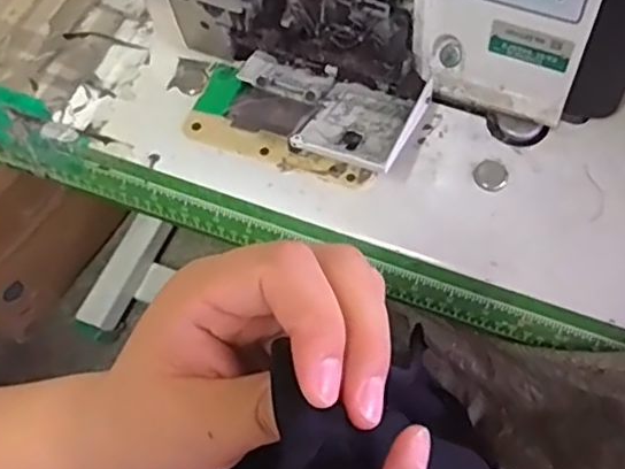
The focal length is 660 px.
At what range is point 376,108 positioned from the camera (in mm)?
480

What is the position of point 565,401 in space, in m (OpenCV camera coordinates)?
(0.250, 0.165, 0.616)

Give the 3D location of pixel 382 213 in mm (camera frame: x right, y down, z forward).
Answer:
(51, -15, 469)

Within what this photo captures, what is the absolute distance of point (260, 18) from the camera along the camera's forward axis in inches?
19.97

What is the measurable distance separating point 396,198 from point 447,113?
3.23 inches

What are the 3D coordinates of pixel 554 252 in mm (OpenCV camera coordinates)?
(166, 12, 434)

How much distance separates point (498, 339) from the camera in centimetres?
44.5

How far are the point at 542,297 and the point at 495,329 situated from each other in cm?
4.1

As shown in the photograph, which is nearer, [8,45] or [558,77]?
[558,77]

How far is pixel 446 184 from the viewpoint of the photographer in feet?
1.54

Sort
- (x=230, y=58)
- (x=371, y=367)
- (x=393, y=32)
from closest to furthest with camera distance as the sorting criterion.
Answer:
(x=371, y=367) < (x=393, y=32) < (x=230, y=58)

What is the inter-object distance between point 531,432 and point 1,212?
2.809ft

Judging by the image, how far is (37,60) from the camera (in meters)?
0.56

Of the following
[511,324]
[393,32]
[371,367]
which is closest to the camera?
[371,367]

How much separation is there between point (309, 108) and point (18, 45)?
0.26m

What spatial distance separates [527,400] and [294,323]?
543mm

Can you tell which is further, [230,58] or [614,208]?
[230,58]

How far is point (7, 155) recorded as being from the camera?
0.55 m

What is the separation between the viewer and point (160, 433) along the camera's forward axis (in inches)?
8.47

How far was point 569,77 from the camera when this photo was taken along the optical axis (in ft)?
1.46

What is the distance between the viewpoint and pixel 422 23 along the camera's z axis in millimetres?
453

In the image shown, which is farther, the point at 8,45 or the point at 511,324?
the point at 8,45

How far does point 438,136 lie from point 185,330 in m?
0.33
